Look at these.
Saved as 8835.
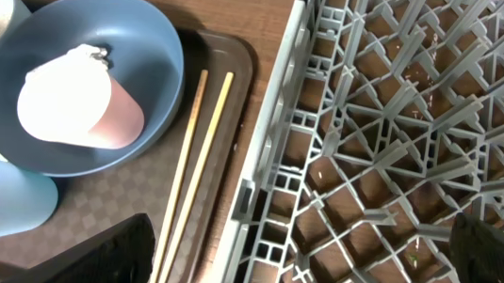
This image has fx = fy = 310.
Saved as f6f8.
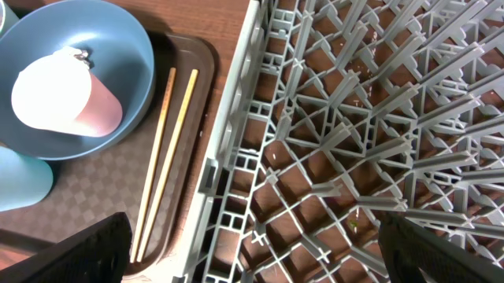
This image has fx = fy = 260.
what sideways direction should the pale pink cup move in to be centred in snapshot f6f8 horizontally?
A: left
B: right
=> B
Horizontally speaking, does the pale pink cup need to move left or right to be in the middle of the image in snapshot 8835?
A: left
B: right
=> B
